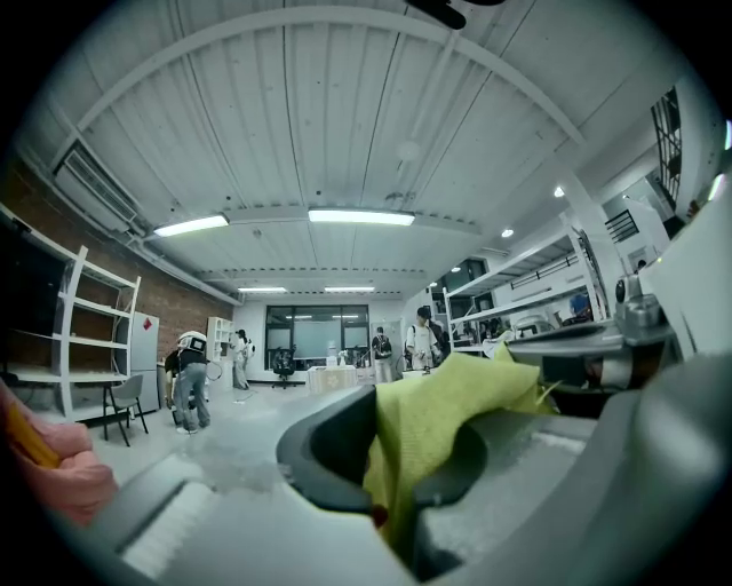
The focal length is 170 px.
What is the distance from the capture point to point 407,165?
1432 millimetres

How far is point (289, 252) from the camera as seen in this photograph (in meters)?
2.862

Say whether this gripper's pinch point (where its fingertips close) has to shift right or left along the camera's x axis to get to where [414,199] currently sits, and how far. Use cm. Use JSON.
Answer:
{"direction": "right", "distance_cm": 53.1}

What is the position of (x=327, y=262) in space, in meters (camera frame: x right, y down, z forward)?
(-0.853, -0.729, 3.349)

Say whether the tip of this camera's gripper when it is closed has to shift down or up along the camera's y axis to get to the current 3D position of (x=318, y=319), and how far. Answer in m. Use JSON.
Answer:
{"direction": "down", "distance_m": 0.577}

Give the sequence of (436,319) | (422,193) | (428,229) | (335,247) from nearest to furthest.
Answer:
(422,193), (428,229), (335,247), (436,319)

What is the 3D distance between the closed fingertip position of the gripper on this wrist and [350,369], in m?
2.758

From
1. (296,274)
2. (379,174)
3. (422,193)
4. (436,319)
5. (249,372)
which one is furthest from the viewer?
(436,319)

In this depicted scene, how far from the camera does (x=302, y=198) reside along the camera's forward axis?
69.22 inches

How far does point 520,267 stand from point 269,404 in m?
4.455

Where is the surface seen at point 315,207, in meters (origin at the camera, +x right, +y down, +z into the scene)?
(-0.546, -0.906, 1.544)

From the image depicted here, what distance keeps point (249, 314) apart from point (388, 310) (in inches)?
169.83

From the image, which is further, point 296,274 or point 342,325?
point 342,325

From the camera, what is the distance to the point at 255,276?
11.085 feet

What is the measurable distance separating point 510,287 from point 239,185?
9614 millimetres

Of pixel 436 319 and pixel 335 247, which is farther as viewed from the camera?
pixel 436 319

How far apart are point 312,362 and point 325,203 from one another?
422.8 cm

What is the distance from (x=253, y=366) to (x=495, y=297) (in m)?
9.367

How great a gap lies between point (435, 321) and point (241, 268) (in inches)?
226.36

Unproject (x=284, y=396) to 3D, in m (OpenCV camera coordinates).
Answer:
(-1.932, 2.195, 3.327)

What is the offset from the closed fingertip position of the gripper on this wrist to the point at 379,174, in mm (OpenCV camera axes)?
(83, -1334, 1430)

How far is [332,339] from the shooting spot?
16.213 feet

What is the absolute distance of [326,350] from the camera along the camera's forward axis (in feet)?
15.816

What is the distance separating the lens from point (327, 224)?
2266 millimetres

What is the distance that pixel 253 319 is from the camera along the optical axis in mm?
4562

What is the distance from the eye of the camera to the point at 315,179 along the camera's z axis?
5.021 ft

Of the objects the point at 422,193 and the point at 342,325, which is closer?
the point at 422,193
